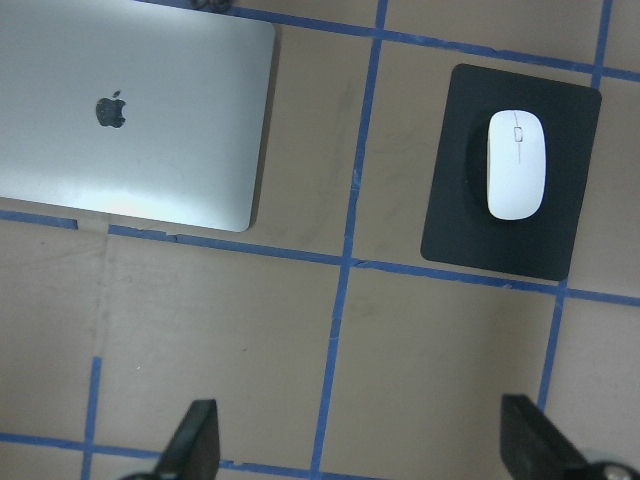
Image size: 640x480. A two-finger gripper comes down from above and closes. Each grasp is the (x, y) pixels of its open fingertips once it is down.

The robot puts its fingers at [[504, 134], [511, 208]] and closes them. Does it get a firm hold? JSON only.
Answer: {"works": false, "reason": "too_narrow"}

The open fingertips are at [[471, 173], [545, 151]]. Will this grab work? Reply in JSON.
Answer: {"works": true}

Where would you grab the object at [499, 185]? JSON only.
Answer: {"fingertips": [[468, 154], [548, 161]]}

